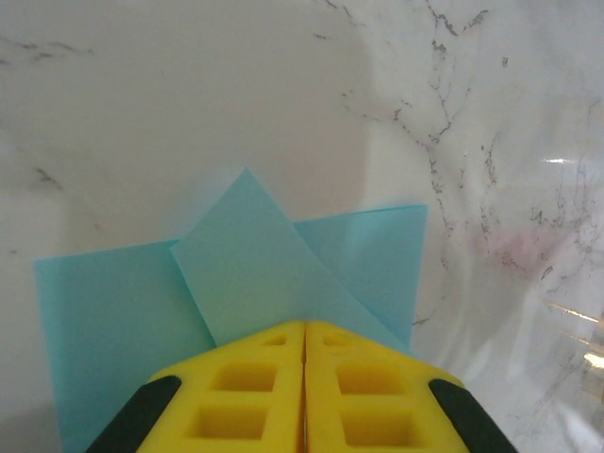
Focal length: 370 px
Question: Of the surface at (328, 124) and the surface at (523, 239), which is a longer way from the camera?
Answer: The surface at (523, 239).

Question: What is the depth value of the surface at (331, 237), in centimeters?
Answer: Approx. 9.3 cm.

Question: How far away does the surface at (163, 69) sit from the point where this was shot, in centimeters?
Answer: Approx. 6.0 cm.

